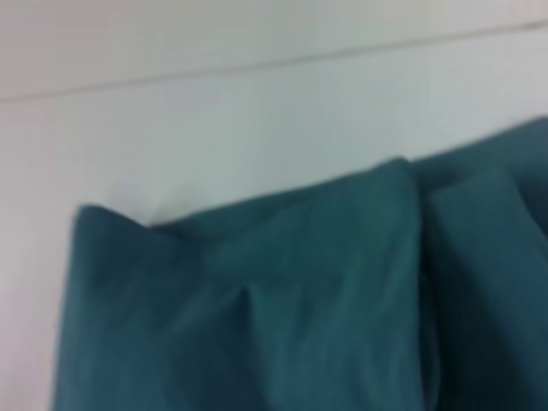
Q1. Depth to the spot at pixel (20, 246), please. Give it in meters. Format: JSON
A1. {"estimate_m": 0.399}

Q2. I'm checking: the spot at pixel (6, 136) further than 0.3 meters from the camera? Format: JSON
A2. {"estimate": true}

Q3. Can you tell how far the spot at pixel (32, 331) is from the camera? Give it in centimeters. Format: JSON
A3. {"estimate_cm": 34.9}

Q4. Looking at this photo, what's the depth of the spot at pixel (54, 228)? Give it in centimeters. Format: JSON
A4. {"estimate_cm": 38.9}

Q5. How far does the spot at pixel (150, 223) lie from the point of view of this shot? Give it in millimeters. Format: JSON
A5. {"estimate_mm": 344}

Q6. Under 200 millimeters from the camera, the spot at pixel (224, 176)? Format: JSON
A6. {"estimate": false}

